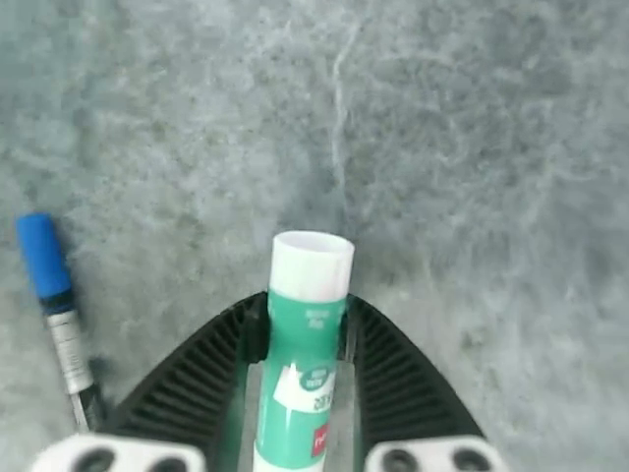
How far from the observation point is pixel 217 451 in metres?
0.080

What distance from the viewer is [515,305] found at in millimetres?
130

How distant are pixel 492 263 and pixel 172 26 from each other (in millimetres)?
111

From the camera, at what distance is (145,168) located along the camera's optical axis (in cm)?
13.3

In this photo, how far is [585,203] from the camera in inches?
4.70

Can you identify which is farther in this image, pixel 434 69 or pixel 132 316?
pixel 132 316

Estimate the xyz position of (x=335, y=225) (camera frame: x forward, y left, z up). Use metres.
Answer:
(0.130, -0.004, 0.003)

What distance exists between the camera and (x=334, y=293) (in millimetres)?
112

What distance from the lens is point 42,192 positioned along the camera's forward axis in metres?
0.139

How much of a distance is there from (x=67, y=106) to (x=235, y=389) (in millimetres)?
98

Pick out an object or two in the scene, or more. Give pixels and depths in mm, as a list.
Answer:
- glue stick [307,324]: 113 mm

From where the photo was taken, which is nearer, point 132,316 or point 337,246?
point 337,246

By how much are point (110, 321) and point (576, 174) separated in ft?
0.488

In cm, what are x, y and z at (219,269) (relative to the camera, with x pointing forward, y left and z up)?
(13.8, 3.3, -1.0)

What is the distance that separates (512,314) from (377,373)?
0.055m

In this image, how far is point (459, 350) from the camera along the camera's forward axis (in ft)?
0.446

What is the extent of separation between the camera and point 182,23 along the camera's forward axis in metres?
0.121
